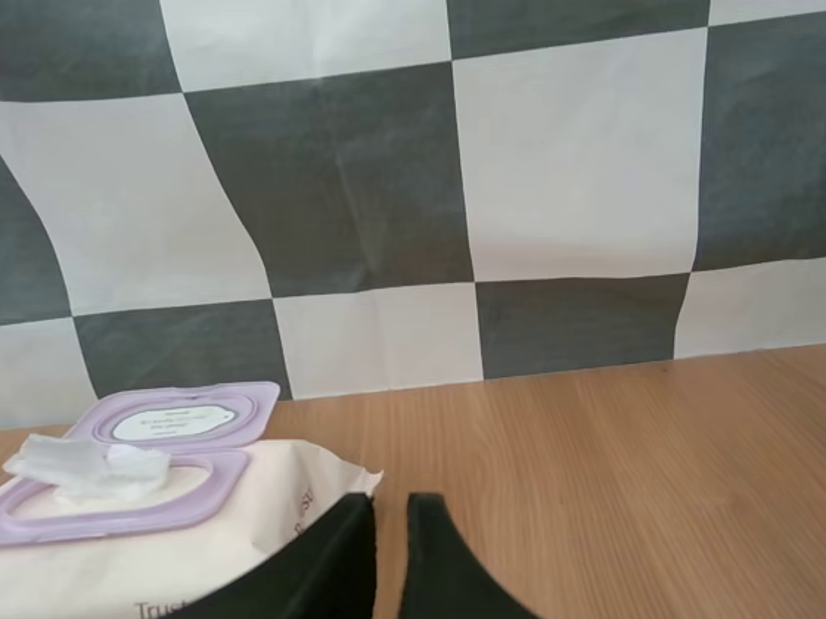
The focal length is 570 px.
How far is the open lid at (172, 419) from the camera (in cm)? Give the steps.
Real span ≈ 10.6 cm
Endpoints: (73, 426), (271, 413)
Span in pixels = √((271 − 73)² + (426 − 413)²) = 198 px
Depth = focal length × real span ÷ span in pixels = 570 × 10.6 ÷ 198 = 30.5 cm
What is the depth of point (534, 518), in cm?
31.6
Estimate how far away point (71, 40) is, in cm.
32.3
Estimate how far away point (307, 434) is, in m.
0.408
